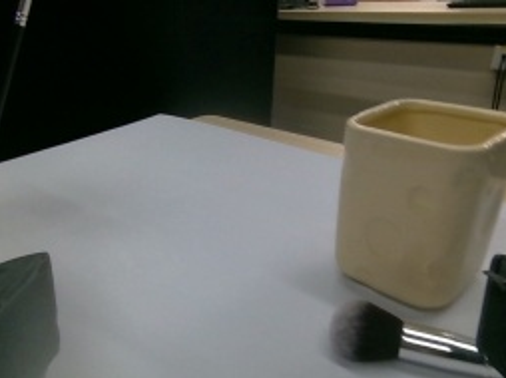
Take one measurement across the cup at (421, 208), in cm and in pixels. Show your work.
Actual size ≈ 13.3 cm
Edges: (406, 303), (438, 103)
Apparent size = sqrt((438 - 406)^2 + (303 - 103)^2) = 203 px
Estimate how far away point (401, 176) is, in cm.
23.6
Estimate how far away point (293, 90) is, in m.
1.754
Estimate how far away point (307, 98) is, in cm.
172.7
